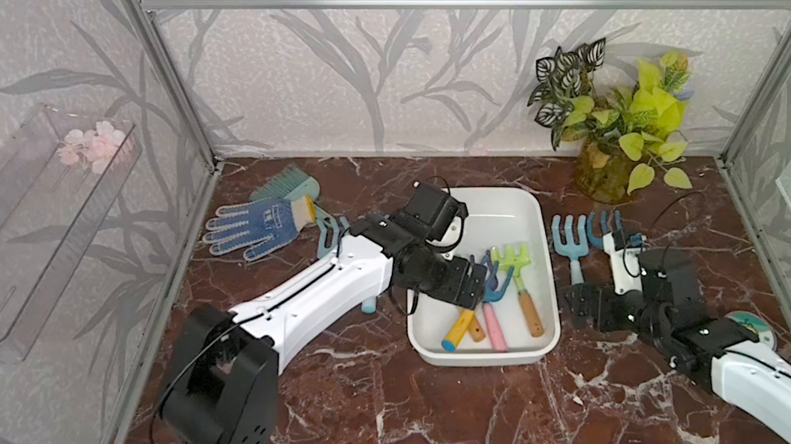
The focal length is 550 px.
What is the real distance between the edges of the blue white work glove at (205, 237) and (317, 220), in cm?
22.8
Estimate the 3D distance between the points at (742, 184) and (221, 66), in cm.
114.8
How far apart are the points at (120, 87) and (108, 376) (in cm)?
49.4
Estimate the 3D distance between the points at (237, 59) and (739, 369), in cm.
98.5
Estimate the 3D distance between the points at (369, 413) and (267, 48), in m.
0.700
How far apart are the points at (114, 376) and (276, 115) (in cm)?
58.1
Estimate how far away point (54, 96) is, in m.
0.798
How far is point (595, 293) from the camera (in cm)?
77.3
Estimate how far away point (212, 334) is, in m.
0.466
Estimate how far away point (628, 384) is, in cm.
89.7
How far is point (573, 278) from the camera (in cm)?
101.2
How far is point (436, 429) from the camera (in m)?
0.856
